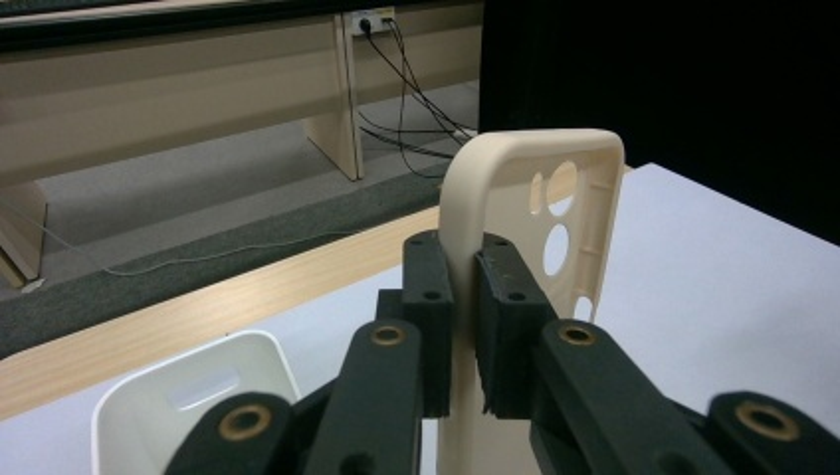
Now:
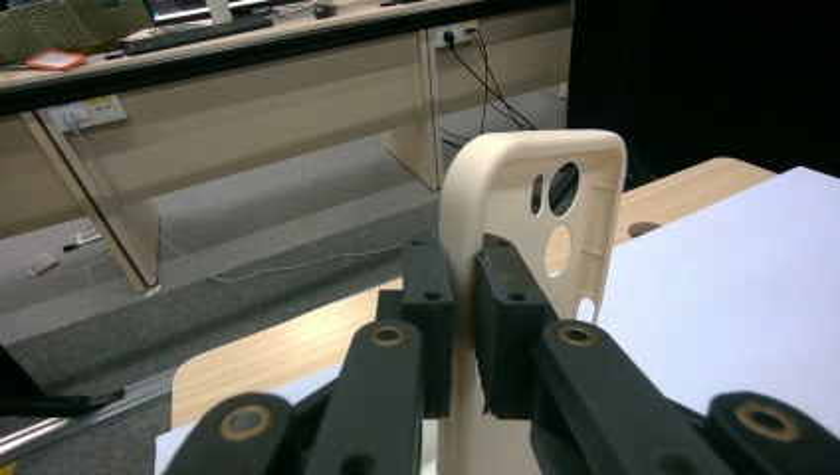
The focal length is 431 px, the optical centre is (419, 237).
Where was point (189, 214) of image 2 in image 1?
[83, 202]
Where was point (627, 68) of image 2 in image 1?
[533, 66]
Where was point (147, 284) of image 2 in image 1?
[26, 278]
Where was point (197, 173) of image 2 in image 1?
[84, 156]
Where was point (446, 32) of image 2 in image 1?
[363, 20]
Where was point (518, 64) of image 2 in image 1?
[436, 57]
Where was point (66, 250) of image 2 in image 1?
out of view
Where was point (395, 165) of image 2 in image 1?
[315, 154]
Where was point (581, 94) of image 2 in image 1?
[492, 90]
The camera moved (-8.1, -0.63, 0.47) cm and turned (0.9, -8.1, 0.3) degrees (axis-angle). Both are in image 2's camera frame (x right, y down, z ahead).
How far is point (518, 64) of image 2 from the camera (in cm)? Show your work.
In image 1: (436, 57)
Lens distortion: small
Without the rotation = (436, 57) rotated by (-0.9, 8.1, -0.3) degrees = (497, 62)
Shift in x = 497 − 518 = -21 px
Pixels from centre = 497 − 419 = 78 px
Depth = (focal length × move right − pixels from centre × move ahead) / shift = (431 × (-8.1) − 78 × 0.47) / (-21) = (-3491.1 − 36.66) / (-21) = -3527.76 / (-21) = 168.0 cm
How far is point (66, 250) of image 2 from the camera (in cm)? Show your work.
In image 1: out of view, so can't triangulate
Depth by eye ≈ 169.8 cm
